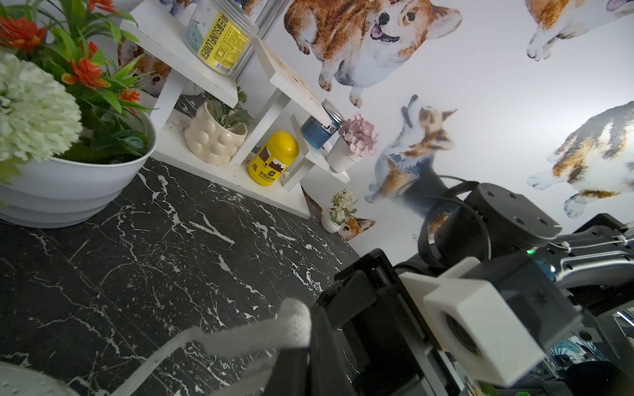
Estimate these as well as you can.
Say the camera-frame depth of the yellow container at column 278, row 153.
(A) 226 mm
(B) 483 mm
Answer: B
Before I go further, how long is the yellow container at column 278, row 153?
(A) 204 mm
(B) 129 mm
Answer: B
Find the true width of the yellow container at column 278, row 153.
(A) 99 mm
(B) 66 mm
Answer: B
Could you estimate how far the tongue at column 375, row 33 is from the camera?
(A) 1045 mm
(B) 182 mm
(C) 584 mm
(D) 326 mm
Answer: C
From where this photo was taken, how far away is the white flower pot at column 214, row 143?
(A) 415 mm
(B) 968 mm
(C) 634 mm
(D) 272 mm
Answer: A
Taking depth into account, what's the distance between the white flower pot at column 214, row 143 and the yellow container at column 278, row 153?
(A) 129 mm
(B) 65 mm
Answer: A
